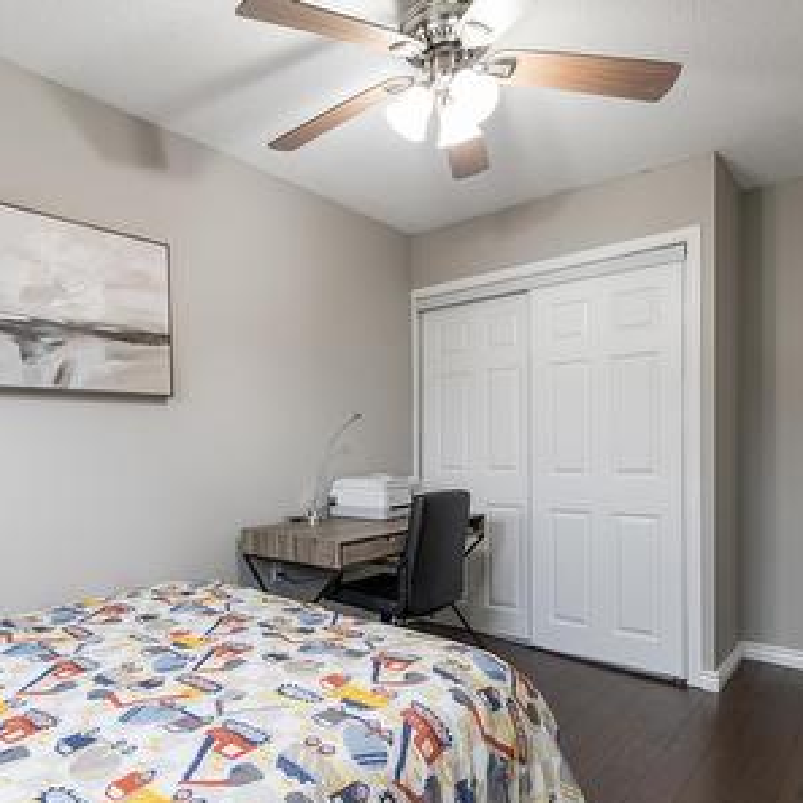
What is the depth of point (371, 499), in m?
3.121
